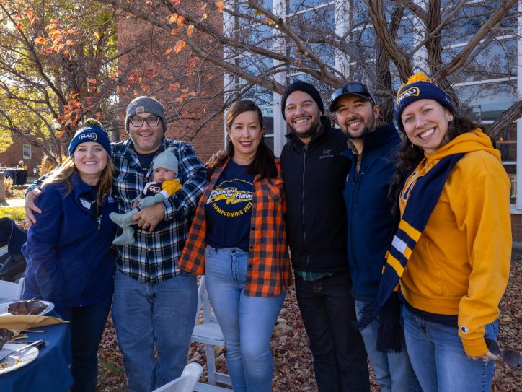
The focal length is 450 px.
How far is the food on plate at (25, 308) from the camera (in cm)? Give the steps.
Opposite edges: (7, 307), (46, 307)
True span ≈ 20.9 cm
Apparent span = 46 - 7 = 39 px
Depth = focal length × true span / apparent span = 450 × 20.9 / 39 = 241.2 cm
